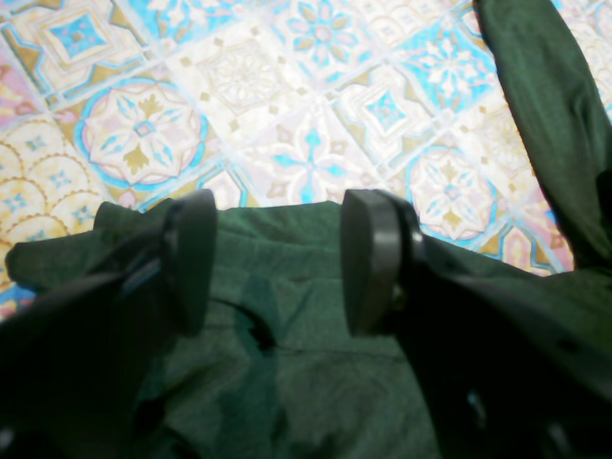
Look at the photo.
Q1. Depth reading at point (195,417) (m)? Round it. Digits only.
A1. 0.17

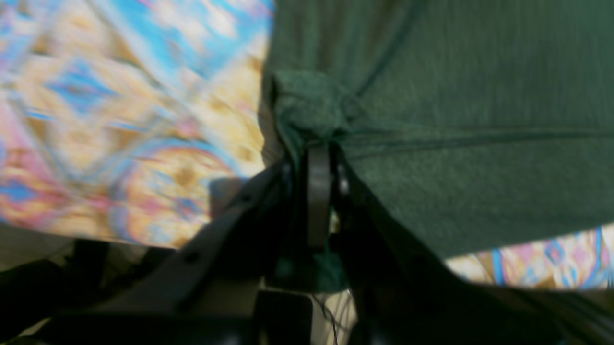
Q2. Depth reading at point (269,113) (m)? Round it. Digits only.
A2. 0.15

